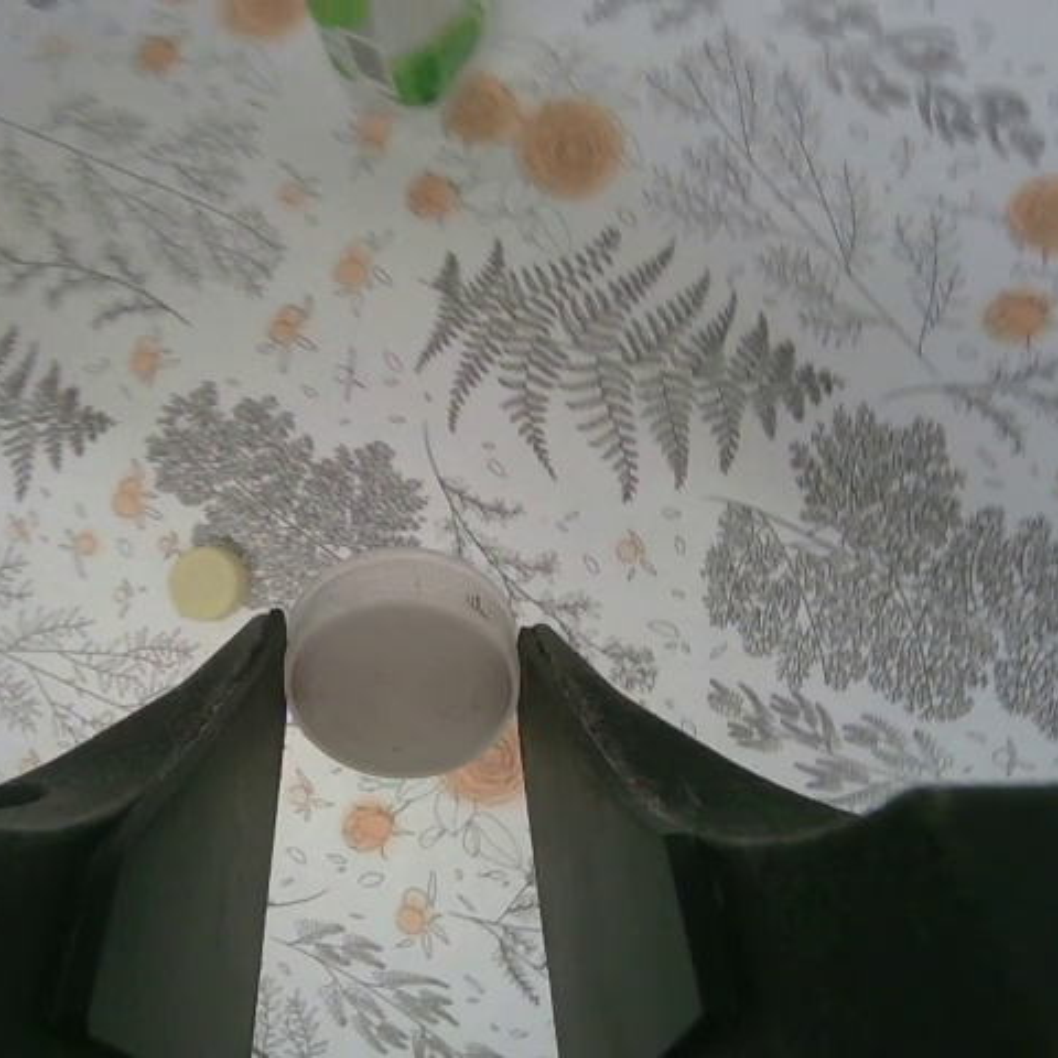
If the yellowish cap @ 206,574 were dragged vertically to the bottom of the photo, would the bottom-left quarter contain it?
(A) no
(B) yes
B
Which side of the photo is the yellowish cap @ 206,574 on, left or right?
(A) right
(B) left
B
